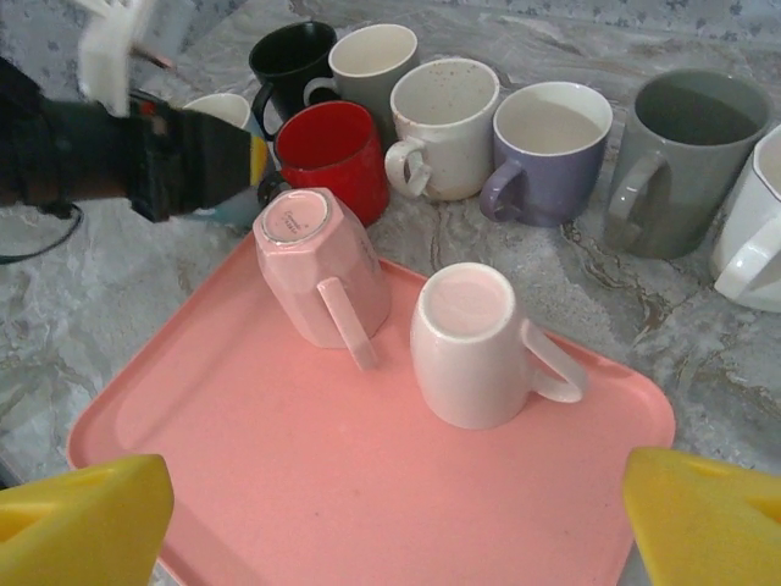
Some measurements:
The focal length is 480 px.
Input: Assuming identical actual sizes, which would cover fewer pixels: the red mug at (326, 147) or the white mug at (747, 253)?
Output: the red mug
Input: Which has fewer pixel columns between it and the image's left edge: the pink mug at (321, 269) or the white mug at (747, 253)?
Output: the pink mug
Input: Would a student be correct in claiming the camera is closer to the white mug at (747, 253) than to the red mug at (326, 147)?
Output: yes
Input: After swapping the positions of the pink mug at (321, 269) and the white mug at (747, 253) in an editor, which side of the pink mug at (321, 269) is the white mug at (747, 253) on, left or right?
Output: left
